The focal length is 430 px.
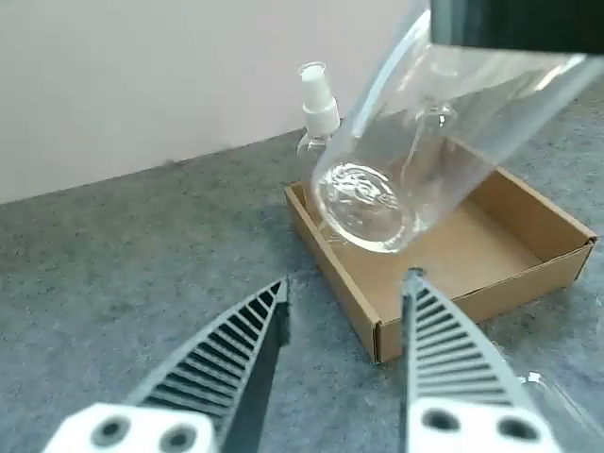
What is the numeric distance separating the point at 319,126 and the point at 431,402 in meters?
0.218

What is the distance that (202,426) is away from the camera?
0.076 metres

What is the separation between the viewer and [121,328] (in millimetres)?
307

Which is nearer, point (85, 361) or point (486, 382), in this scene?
point (486, 382)

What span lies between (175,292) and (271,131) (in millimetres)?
233

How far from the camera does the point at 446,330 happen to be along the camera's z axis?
0.100 m

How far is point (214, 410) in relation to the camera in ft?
0.280

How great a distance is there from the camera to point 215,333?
0.349 feet

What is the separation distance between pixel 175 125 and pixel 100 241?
14.6 cm

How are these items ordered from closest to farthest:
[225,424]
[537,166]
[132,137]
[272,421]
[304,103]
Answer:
[225,424] < [272,421] < [304,103] < [537,166] < [132,137]

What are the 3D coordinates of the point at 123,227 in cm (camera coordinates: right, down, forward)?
(-16.6, 0.2, 39.9)

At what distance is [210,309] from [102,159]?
0.248m

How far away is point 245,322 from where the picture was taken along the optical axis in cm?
11.3

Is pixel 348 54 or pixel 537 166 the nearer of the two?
pixel 537 166

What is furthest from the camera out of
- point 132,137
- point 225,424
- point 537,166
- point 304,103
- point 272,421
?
point 132,137

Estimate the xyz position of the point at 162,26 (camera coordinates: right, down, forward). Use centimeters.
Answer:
(-12.9, -18.5, 39.8)

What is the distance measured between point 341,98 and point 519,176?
20.6 cm

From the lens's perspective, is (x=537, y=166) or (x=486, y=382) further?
(x=537, y=166)

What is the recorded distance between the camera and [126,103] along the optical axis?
0.431 meters

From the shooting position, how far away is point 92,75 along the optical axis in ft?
1.343

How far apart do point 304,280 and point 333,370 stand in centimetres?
7.7

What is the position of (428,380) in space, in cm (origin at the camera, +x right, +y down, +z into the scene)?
(2.6, 3.1, 8.6)

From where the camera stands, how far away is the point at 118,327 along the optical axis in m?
0.308
